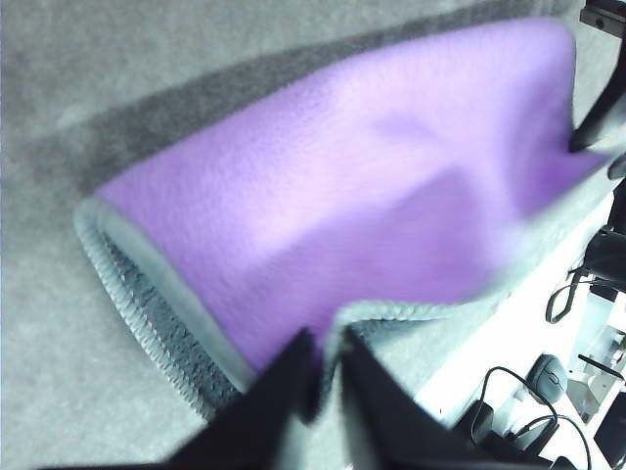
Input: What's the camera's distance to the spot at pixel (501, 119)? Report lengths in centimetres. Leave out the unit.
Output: 24.4
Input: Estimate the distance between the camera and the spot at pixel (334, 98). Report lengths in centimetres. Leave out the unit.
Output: 16.5
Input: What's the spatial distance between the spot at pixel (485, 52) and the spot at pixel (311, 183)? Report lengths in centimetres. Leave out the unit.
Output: 11.8
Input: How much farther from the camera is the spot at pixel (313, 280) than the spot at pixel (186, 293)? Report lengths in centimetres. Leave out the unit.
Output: 2.4
